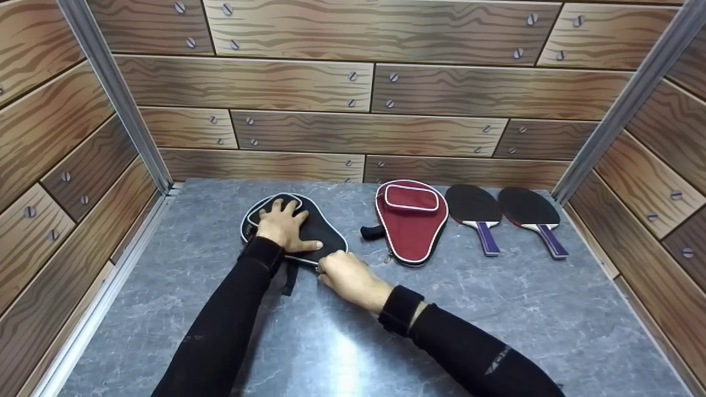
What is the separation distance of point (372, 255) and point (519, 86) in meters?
0.525

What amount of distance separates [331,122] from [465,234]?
44.9 centimetres

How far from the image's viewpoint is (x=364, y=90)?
708mm

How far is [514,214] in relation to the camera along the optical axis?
32.07 inches

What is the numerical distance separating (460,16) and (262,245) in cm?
59.2

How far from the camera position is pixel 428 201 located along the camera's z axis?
788mm

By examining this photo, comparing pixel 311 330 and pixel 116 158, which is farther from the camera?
pixel 116 158

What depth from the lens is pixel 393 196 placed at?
79.7 centimetres

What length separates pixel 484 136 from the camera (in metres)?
0.790

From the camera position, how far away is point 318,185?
2.929 feet

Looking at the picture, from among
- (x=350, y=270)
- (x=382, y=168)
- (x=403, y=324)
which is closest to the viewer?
(x=403, y=324)

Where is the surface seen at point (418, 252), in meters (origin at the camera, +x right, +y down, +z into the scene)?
(0.181, 0.143, 0.710)

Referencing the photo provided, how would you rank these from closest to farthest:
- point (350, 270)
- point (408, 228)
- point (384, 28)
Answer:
point (350, 270)
point (384, 28)
point (408, 228)

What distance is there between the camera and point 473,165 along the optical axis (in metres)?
0.864

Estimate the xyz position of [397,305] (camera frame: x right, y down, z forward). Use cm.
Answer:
(9.4, 19.3, 51.0)

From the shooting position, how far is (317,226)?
2.403 feet

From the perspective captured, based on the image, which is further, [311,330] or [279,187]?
[279,187]

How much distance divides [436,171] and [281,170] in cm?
45.6

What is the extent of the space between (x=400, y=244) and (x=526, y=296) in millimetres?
290

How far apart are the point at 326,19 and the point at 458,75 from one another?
1.045 feet

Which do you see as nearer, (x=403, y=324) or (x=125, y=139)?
(x=403, y=324)

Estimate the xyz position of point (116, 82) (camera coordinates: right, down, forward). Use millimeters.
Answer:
(-515, -251, 686)

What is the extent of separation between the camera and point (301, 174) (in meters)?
0.895
